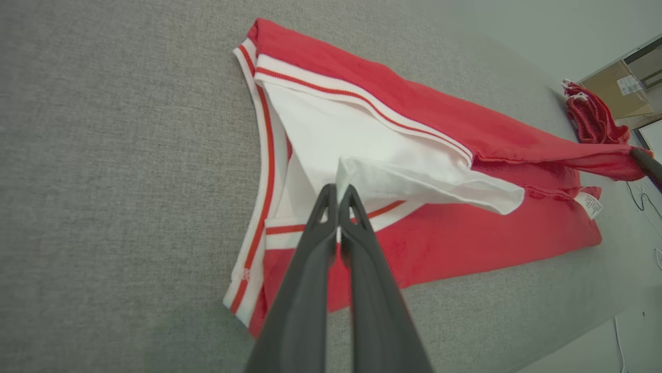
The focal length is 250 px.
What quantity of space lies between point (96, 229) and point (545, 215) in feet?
1.205

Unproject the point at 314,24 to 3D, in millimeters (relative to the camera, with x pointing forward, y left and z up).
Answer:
(206, 13, 127)

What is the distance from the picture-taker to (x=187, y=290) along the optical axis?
0.373 ft

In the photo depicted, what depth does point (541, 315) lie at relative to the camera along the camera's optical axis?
9.10 inches

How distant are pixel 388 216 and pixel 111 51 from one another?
0.186 metres

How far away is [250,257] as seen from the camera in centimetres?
12.7

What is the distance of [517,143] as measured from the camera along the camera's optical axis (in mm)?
265

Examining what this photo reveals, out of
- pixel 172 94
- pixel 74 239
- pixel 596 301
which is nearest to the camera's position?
pixel 74 239

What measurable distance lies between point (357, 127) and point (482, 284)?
16.2cm

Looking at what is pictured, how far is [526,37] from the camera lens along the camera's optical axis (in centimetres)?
77.1

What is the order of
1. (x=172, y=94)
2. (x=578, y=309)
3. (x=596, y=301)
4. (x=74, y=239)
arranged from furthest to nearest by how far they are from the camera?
(x=596, y=301) → (x=578, y=309) → (x=172, y=94) → (x=74, y=239)

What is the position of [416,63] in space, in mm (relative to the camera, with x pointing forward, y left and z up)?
(253, -87, 115)

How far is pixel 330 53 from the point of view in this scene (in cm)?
17.7

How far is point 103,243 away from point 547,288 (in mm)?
355

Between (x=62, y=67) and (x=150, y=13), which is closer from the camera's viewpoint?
(x=62, y=67)

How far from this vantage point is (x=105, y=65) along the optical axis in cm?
12.6

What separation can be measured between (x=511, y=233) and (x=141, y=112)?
0.294 m

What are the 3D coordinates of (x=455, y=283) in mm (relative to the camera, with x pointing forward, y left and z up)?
(187, -94, -79)

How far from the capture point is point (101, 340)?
0.096 meters

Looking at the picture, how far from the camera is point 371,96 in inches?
7.17

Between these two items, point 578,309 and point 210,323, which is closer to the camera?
point 210,323

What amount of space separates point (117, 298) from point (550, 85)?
0.693m

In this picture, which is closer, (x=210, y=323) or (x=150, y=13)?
(x=210, y=323)
